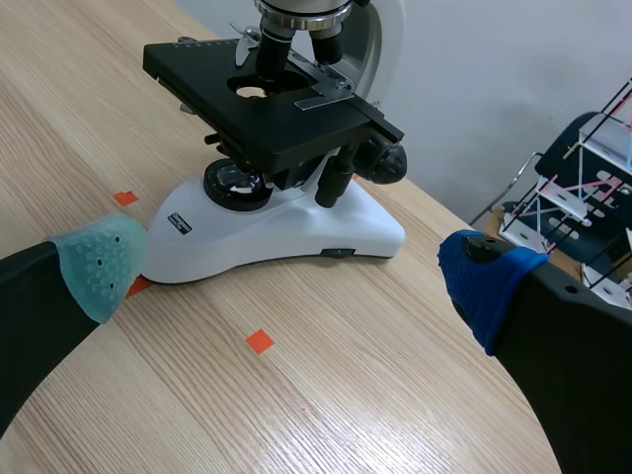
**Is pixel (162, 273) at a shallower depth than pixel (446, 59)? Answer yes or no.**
yes

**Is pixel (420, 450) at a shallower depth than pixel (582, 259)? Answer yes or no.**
yes

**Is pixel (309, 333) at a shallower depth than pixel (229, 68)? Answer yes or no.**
no

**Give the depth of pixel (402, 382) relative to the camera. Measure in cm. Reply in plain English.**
Maybe 37.6 cm.

